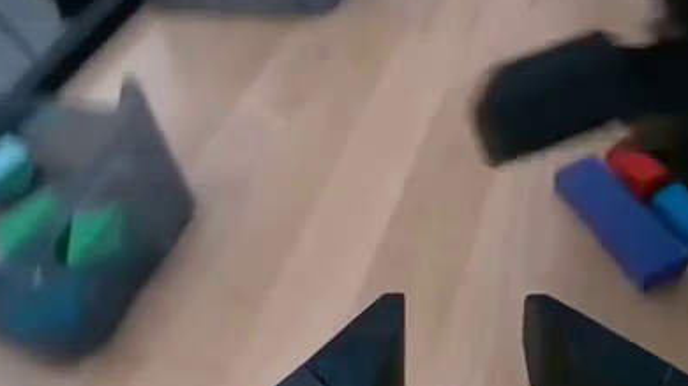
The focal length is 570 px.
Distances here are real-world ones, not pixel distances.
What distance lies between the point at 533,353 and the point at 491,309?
0.18 metres

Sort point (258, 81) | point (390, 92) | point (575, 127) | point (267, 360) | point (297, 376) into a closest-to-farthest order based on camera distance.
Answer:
point (297, 376) → point (575, 127) → point (267, 360) → point (390, 92) → point (258, 81)

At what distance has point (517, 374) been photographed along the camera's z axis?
0.24 meters

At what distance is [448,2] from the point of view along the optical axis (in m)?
0.43

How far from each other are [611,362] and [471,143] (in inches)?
10.61

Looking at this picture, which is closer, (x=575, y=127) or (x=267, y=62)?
(x=575, y=127)

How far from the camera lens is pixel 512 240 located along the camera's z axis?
28.2cm

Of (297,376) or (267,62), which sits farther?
(267,62)

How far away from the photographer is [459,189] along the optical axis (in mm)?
313

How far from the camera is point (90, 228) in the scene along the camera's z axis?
28.2 centimetres

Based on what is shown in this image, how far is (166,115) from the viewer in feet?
1.38

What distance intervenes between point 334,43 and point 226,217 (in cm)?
16.6

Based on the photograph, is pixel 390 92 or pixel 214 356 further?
pixel 390 92

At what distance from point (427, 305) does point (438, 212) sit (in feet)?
0.19

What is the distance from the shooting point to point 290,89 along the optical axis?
407 mm

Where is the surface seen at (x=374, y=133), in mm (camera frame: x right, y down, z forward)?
(20, -37, 359)

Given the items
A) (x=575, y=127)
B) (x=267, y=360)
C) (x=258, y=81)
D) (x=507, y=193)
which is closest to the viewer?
(x=575, y=127)

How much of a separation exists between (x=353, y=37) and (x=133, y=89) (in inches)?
7.08

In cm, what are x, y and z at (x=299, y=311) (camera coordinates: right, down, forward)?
(-2.2, 5.9, 28.7)

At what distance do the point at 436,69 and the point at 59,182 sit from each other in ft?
0.85

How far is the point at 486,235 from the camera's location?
0.29 m

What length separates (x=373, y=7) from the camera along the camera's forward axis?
450 millimetres

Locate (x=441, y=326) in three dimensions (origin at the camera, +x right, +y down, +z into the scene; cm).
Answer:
(4.6, 6.3, 26.1)
